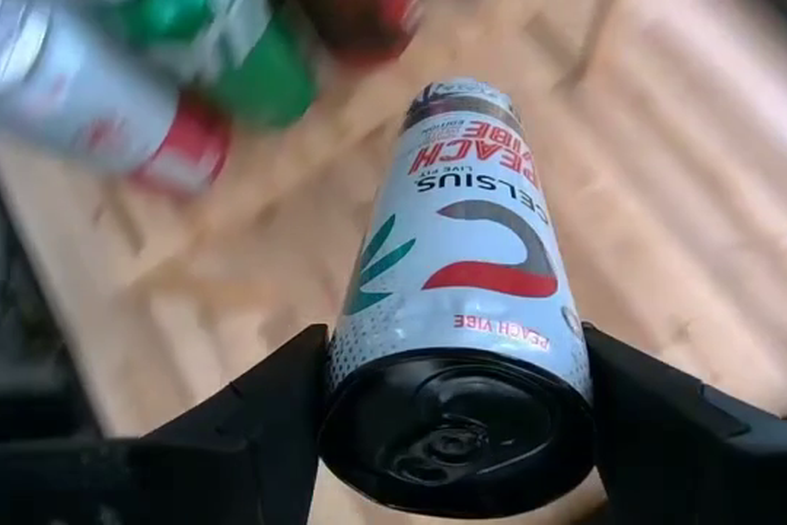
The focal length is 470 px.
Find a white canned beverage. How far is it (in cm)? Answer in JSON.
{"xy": [453, 277], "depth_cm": 9.0}
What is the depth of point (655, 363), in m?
0.085
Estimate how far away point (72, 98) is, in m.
0.190
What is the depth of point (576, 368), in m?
0.085
